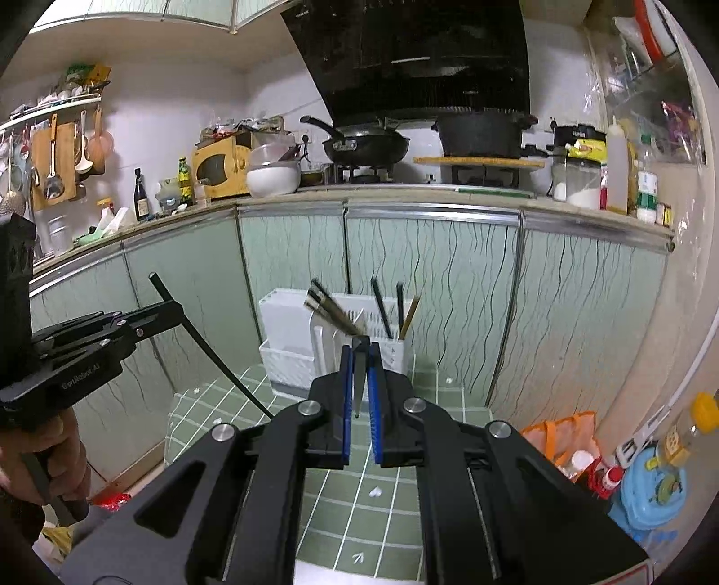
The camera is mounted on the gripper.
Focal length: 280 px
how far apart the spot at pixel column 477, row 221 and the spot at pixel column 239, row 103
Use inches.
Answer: Approx. 63.1 inches
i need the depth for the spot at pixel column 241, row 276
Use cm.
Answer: Approx. 99.3 centimetres
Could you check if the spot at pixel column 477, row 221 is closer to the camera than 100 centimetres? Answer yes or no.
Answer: Yes
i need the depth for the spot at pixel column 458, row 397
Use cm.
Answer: Approx. 45.1 centimetres
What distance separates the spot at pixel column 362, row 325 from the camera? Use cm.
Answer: Approx. 44.2 centimetres
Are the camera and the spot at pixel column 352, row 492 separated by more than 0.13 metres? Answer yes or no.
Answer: Yes
